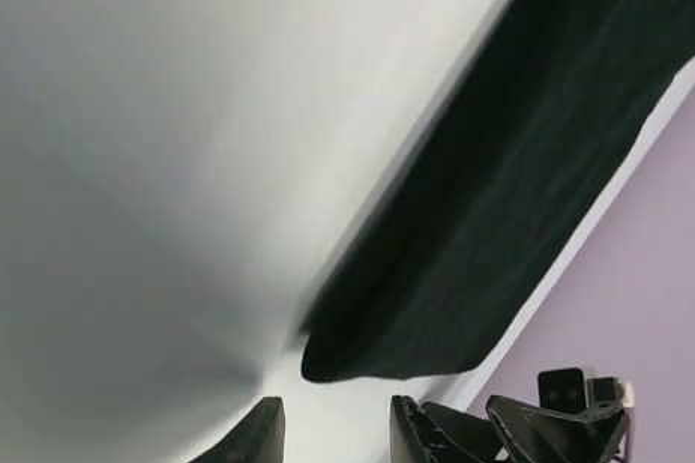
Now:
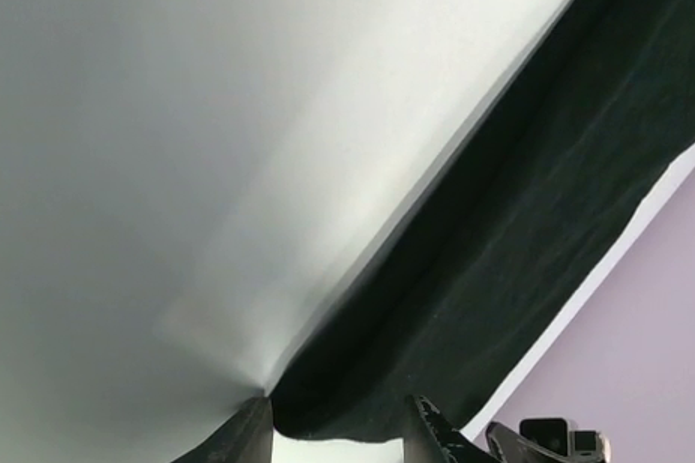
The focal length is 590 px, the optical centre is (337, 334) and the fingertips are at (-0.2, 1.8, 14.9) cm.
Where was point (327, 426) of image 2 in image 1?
[352, 365]
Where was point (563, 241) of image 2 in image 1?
[572, 162]
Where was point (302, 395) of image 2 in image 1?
[325, 340]
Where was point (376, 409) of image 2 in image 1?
[397, 346]
